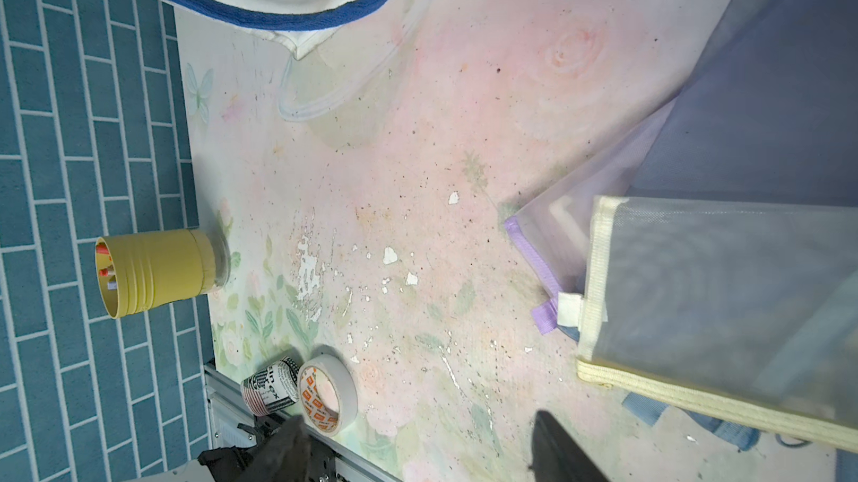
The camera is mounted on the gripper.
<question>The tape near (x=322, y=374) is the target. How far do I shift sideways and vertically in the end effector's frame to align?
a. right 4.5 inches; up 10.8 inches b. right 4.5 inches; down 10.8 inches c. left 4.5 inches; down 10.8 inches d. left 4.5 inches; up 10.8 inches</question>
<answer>c</answer>
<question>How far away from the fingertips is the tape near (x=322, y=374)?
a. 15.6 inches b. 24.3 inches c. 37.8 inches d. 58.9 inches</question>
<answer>a</answer>
